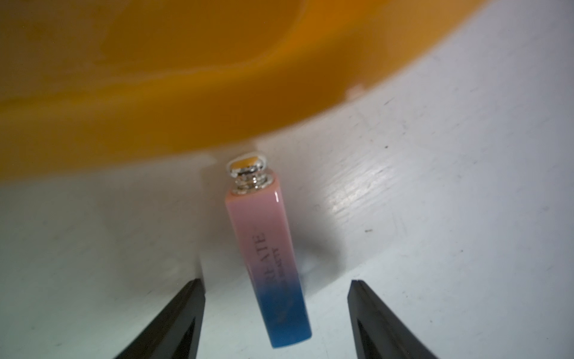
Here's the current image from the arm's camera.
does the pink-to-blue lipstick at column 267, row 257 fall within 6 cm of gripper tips yes
